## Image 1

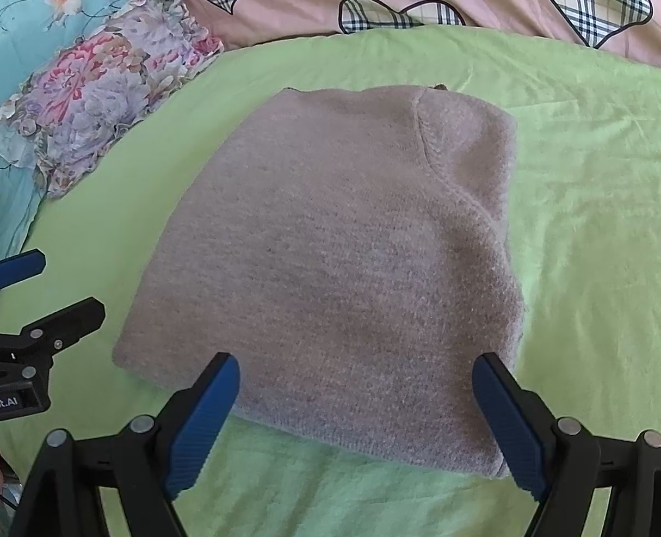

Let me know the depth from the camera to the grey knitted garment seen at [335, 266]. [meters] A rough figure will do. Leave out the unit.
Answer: 0.16
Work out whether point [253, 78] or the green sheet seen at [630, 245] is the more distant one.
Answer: point [253, 78]
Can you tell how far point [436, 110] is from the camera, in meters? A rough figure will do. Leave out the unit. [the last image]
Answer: 0.22
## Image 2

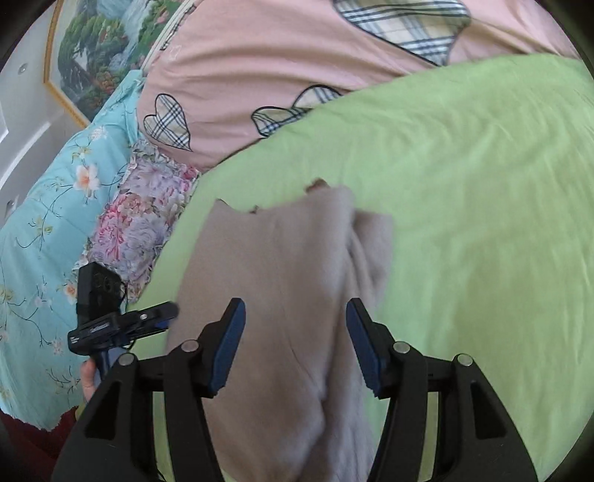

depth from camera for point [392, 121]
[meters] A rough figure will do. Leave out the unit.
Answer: 0.27
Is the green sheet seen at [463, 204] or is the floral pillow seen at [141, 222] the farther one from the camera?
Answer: floral pillow
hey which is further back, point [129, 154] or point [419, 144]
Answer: point [129, 154]
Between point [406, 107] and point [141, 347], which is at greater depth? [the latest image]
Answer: point [141, 347]
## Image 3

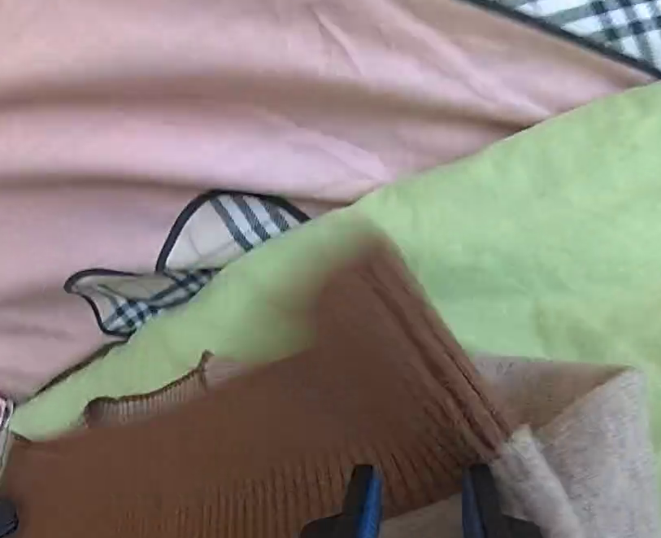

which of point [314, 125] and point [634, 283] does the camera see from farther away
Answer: point [314, 125]
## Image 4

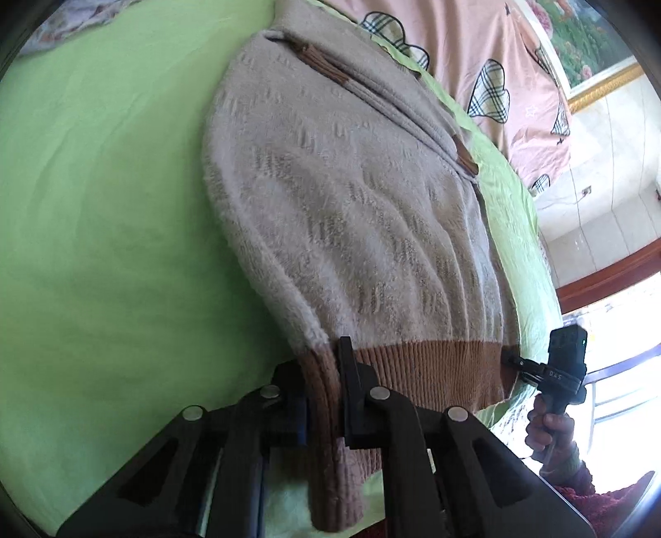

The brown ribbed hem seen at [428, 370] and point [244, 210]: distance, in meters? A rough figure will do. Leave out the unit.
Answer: 0.15
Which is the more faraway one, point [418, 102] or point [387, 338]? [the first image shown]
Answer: point [418, 102]
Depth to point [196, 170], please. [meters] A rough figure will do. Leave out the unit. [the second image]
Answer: 0.61
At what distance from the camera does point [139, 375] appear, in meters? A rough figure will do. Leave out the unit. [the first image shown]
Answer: 0.17
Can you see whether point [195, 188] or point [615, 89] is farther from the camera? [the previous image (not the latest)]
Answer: point [195, 188]
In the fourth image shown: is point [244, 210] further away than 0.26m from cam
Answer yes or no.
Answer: no
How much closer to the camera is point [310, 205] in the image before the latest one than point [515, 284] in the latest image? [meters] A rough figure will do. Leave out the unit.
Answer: 0.13
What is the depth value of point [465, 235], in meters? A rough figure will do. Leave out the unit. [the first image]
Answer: 0.15
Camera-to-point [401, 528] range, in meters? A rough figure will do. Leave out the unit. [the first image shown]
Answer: 0.12
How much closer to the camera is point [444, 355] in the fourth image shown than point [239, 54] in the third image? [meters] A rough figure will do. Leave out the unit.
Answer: 0.03
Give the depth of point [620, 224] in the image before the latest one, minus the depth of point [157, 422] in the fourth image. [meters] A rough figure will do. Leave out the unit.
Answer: 0.08
